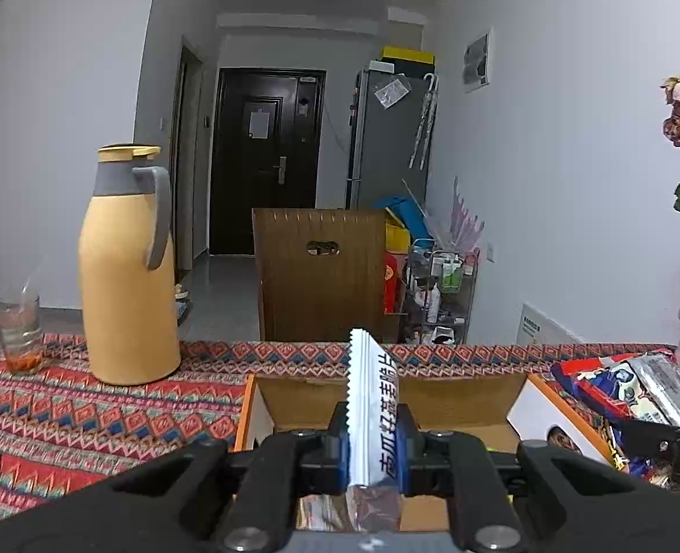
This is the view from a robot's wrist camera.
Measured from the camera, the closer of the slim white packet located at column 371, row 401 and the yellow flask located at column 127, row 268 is the slim white packet.
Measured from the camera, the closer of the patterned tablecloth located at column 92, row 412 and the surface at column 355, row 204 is the patterned tablecloth located at column 92, row 412.
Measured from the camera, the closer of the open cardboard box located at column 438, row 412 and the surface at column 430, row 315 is the open cardboard box located at column 438, row 412.
